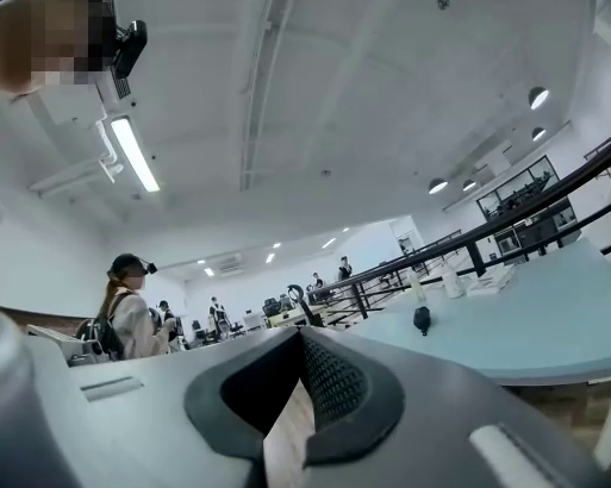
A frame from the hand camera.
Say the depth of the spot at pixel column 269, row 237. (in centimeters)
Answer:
359 centimeters.
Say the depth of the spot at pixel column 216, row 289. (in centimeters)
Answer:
629 centimeters.
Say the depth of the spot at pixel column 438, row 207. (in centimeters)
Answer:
583 centimeters.
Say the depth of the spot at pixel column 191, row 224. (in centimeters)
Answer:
310 centimeters.
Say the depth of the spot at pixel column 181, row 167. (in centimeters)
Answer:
249 centimeters.
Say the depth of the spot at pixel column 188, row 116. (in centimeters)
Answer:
179 centimeters.
